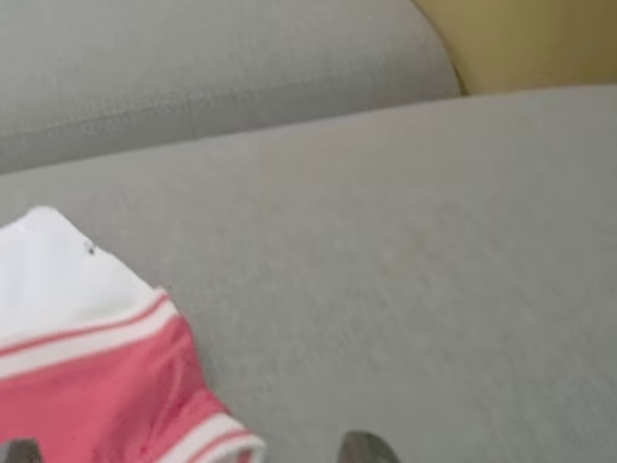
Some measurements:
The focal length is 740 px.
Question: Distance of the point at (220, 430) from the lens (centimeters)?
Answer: 21.8

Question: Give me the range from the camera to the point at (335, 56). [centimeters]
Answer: 60.4

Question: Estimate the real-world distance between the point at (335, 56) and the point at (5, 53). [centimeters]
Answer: 26.3

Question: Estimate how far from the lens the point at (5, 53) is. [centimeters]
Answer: 60.9

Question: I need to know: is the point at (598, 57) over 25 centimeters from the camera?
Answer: Yes.

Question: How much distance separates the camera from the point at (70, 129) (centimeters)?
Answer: 55.5

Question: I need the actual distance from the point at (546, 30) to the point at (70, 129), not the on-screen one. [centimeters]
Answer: 34.2

